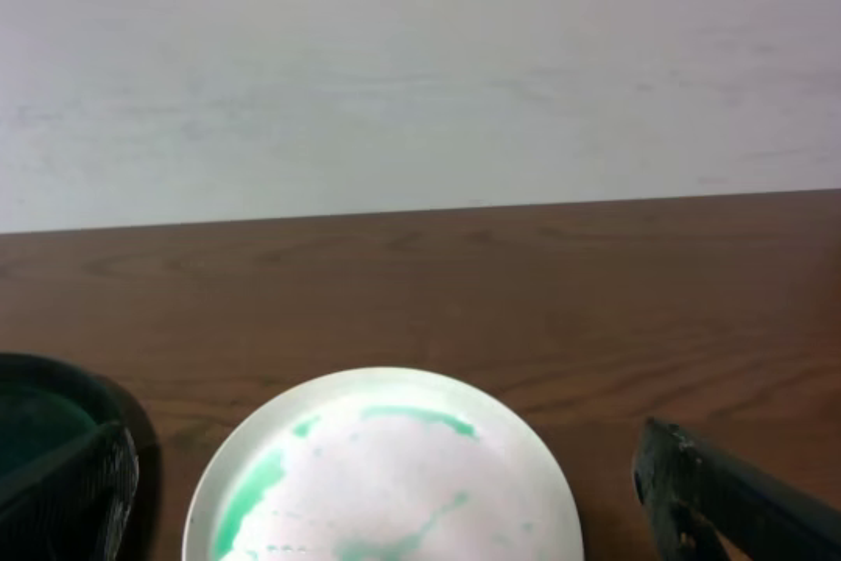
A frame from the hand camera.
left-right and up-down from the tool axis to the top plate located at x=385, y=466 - 0.5 centimetres right, 14.3 centimetres down
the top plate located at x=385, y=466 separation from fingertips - 20.2 centimetres
